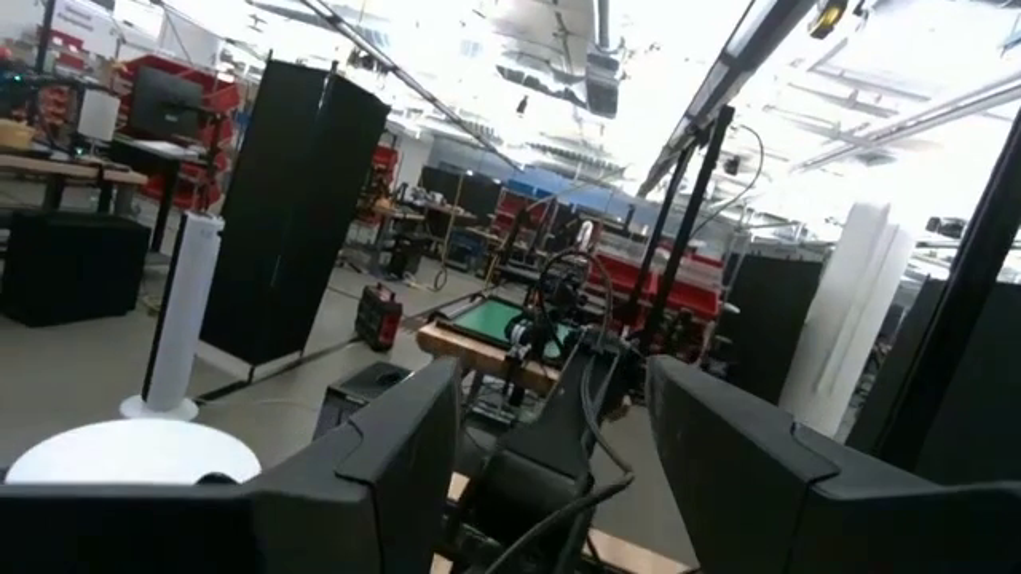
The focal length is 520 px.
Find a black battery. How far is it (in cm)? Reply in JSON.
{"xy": [380, 310], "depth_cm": 408.6}
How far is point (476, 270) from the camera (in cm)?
606.9
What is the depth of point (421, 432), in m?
0.074
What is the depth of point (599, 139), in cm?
573.6
